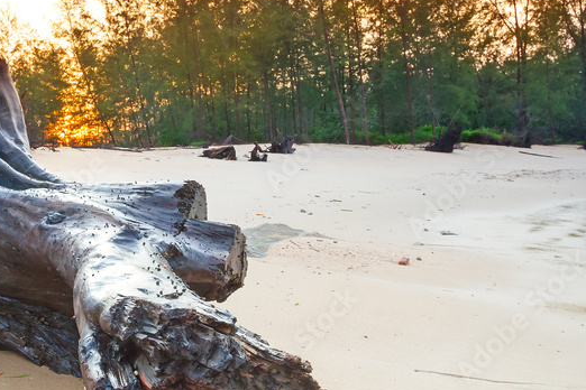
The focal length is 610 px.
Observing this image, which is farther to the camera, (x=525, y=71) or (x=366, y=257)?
(x=525, y=71)

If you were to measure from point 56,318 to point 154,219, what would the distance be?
0.46m

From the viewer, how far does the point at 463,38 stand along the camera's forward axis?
952 inches

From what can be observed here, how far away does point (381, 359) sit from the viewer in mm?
2306

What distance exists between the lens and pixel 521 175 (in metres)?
12.4

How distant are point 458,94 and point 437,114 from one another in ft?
3.52

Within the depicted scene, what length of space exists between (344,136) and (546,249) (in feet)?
57.2

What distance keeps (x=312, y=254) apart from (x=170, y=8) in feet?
60.2

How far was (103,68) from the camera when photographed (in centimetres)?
2019

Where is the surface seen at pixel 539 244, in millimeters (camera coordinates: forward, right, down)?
(5370, 1979, 395)

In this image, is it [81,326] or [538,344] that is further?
[538,344]

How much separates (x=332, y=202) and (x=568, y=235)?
229cm

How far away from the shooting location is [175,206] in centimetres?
218

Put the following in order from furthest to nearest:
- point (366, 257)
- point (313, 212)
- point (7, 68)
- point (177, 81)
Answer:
1. point (177, 81)
2. point (313, 212)
3. point (366, 257)
4. point (7, 68)

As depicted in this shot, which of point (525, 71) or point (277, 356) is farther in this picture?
point (525, 71)

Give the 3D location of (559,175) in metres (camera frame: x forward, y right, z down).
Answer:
(13.00, 5.20, -0.43)

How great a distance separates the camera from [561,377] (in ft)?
7.73

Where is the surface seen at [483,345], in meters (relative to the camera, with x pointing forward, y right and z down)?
(2.59, 0.73, 0.59)

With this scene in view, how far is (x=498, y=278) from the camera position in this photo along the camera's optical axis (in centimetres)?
392

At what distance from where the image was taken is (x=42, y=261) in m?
1.81

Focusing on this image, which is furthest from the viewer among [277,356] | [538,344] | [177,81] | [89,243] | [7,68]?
[177,81]

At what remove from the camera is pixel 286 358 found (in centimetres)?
118

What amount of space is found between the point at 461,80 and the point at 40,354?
80.6ft
